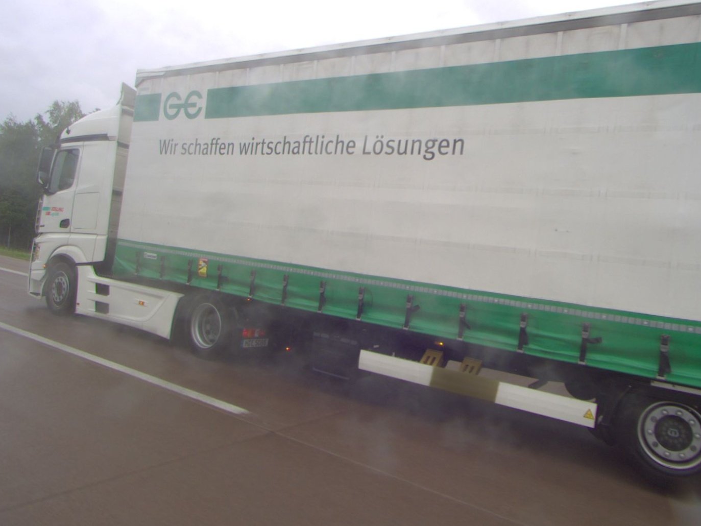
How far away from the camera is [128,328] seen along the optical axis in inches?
309

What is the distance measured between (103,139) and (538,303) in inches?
295

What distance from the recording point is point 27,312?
893 centimetres

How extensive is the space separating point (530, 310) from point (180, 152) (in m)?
5.40

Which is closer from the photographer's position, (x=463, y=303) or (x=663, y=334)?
(x=663, y=334)

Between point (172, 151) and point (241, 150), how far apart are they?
1385 mm

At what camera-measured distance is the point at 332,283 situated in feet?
18.9

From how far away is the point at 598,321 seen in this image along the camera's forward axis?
4235 millimetres

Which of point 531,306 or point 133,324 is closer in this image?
point 531,306

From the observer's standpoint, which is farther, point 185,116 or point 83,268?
point 83,268

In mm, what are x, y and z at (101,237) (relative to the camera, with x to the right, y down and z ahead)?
(-3977, -398, 8462)

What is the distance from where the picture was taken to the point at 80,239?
8875mm

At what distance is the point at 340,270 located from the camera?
18.9 ft

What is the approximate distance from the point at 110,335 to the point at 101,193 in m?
2.31

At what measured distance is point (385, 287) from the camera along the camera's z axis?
5.37 metres

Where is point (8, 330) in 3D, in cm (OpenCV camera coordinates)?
(-469, 90, 734)

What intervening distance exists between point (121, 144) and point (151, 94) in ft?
3.14

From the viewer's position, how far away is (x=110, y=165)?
8.38m

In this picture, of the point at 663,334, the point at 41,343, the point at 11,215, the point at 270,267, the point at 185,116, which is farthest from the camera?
the point at 11,215

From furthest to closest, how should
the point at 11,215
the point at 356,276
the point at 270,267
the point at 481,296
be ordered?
the point at 11,215, the point at 270,267, the point at 356,276, the point at 481,296

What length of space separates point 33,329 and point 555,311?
23.4ft

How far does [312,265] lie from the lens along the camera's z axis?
19.6ft

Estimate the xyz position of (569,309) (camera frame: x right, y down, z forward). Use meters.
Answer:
(2.03, 0.41, 4.50)
